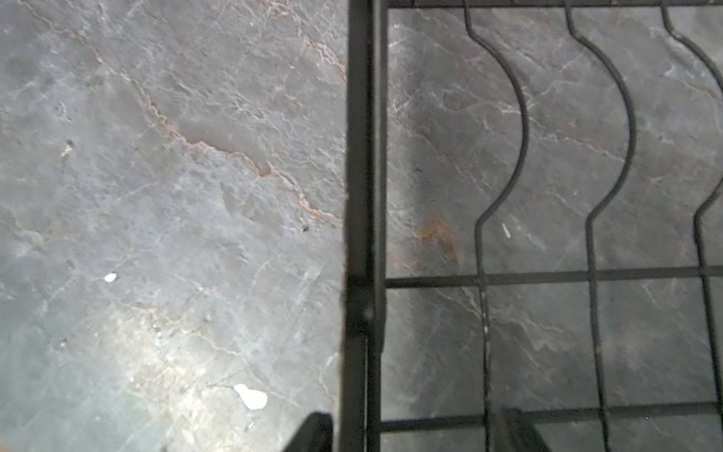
Between the surface at (493, 132) and the surface at (33, 9), which is further from where the shot was taken?
The surface at (33, 9) is deeper.
Estimate depth: the surface at (215, 336). No need to be exact.
Estimated at 15 cm.
How far does the surface at (214, 226) lie from the point of view of this shot? No need to be exact.
Roughly 15 cm from the viewpoint.
Depth to the surface at (579, 440), please. No need to be exact.
Maybe 13 cm.
